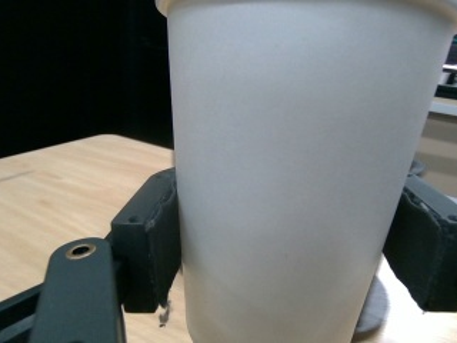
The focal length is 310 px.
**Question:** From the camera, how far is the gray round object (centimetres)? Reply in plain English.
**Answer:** Looks like 23.3 centimetres.

